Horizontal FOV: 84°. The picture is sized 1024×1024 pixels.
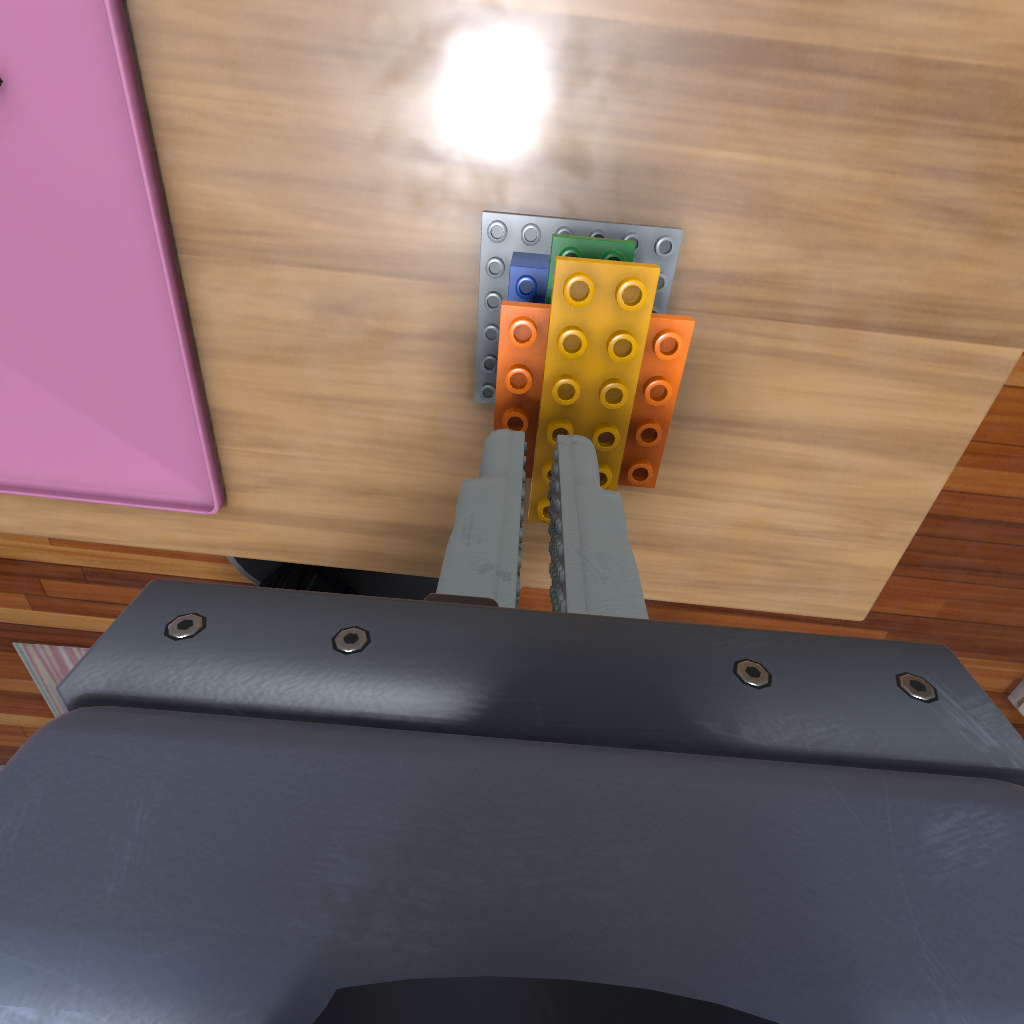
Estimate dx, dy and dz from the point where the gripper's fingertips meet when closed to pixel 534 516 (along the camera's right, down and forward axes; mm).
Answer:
(1, 16, 58)

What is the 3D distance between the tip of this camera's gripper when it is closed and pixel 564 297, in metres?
0.053

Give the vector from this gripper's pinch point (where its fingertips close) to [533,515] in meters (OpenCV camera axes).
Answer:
(0.001, 0.015, 0.058)

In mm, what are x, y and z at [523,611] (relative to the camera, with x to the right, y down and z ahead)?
(2, 14, 78)

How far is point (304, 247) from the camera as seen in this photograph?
28.5 cm

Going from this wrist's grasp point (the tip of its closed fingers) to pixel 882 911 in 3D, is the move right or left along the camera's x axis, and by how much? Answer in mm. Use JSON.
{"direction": "right", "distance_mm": 24}

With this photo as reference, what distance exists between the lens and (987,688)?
1497mm

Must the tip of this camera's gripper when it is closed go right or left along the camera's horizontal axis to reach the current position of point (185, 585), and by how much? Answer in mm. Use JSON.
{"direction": "left", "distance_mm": 52}

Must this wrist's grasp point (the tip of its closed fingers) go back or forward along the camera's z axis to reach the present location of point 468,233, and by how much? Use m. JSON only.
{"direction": "forward", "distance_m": 0.116}

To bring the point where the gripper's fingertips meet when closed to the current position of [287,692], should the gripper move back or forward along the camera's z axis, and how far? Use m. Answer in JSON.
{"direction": "back", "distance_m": 0.099}

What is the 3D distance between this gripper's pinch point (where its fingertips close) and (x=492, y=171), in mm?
177

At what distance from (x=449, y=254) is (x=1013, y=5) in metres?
0.248

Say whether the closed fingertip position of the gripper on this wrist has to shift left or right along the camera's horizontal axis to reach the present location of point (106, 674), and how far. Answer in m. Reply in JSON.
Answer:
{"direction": "left", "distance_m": 0.053}

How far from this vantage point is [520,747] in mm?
60

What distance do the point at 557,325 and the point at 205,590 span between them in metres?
0.138

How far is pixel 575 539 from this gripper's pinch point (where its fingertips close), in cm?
5.2

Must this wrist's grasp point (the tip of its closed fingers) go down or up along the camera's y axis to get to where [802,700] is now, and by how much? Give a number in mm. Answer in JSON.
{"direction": "down", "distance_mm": 37}

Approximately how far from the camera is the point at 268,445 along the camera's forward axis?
34.7 centimetres

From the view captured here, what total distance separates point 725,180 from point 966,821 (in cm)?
28.1

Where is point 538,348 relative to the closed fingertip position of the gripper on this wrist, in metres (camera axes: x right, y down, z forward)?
(0.002, -0.041, 0.029)
